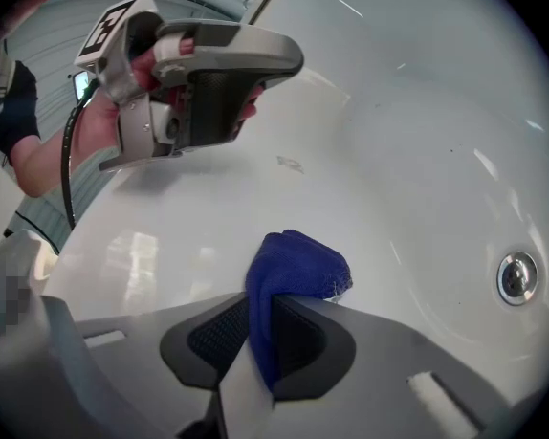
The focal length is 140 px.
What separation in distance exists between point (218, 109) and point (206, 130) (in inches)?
0.90

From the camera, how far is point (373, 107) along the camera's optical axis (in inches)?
14.75

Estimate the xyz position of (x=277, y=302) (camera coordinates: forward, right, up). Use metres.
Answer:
(0.091, 0.003, -0.057)

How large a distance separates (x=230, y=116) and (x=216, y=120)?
0.013m

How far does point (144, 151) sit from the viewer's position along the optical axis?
0.251 ft

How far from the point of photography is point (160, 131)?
0.074 metres

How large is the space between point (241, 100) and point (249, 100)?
11mm

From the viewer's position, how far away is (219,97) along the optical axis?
9.9 centimetres

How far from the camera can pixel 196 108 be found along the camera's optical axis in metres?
0.100

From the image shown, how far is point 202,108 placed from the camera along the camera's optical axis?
101 millimetres

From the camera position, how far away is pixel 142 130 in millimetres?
69

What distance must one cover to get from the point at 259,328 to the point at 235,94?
7.64 inches

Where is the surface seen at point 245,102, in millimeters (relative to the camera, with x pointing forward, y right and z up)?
(108, -24, 105)

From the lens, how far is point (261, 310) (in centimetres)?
9.6
